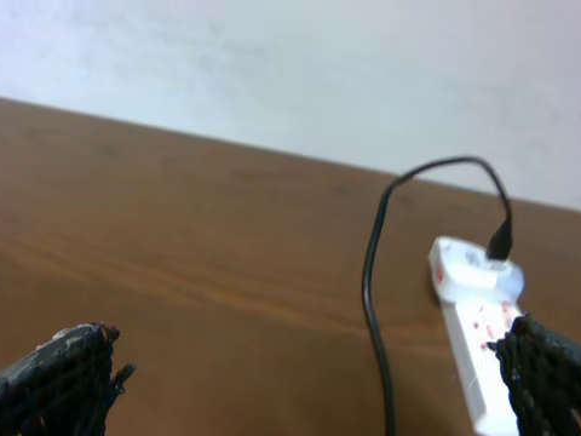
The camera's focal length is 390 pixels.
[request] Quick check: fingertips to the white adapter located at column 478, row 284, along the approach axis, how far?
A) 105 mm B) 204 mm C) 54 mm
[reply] B
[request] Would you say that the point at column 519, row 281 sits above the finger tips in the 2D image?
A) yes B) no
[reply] A
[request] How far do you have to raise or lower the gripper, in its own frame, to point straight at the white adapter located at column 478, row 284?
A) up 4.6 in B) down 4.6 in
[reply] B
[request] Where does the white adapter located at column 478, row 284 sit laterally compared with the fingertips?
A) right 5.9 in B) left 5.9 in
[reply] A
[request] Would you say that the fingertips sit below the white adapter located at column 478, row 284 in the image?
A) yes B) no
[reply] A
